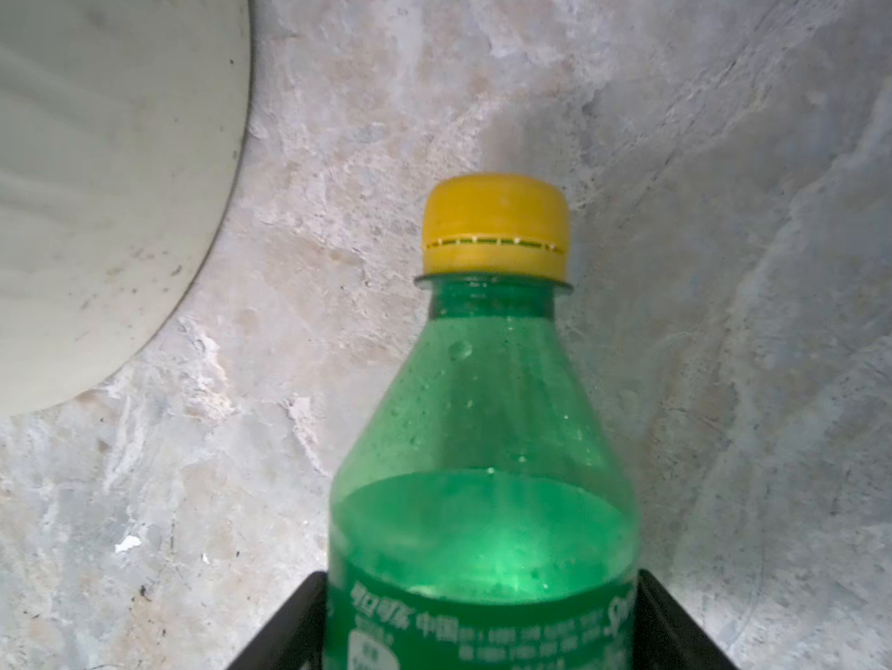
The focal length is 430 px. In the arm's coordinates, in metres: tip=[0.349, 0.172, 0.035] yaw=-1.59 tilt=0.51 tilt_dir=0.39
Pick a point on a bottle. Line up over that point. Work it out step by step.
Bottle: pixel (452, 617)
Where the gripper would land: (469, 594)
Offset right in the image ~ 0.005 m, ignoring height (the point only appears left of the landing spot because of the viewpoint)
Offset up in the image ~ 0.014 m, ignoring height (the point only appears below the landing spot because of the viewpoint)
Image right, in the arm's axes = (cos(yaw), sin(yaw)) = (cos(-1.59), sin(-1.59)) = (-0.019, -1.000)
Image up, in the arm's axes = (-sin(yaw), cos(yaw)) = (1.000, -0.019)
Move = offset right * image right + offset up * image up = 0.005 * (-0.019, -1.000) + 0.014 * (1.000, -0.019) = (0.014, -0.005) m
Goal = tip + move = (0.349, 0.172) + (0.014, -0.005) = (0.363, 0.167) m
Distance to move = sqrt(0.014**2 + (-0.005)**2) = 0.015 m
Lined up already (within 0.02 m)? 0.015 < 0.02, so yes
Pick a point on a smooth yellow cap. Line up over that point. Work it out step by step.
Smooth yellow cap: pixel (494, 218)
Where the gripper would land: (469, 594)
Offset right in the image ~ 0.008 m
Offset up in the image ~ 0.072 m
Image right, in the arm's axes = (cos(yaw), sin(yaw)) = (cos(-1.59), sin(-1.59)) = (-0.019, -1.000)
Image up, in the arm's axes = (-sin(yaw), cos(yaw)) = (1.000, -0.019)
Move = offset right * image right + offset up * image up = 0.008 * (-0.019, -1.000) + 0.072 * (1.000, -0.019) = (0.072, -0.009) m
Goal = tip + move = (0.349, 0.172) + (0.072, -0.009) = (0.421, 0.163) m
Distance to move = sqrt(0.072**2 + (-0.009)**2) = 0.073 m
Lined up already (within 0.02 m)? 0.073 >= 0.02, so no
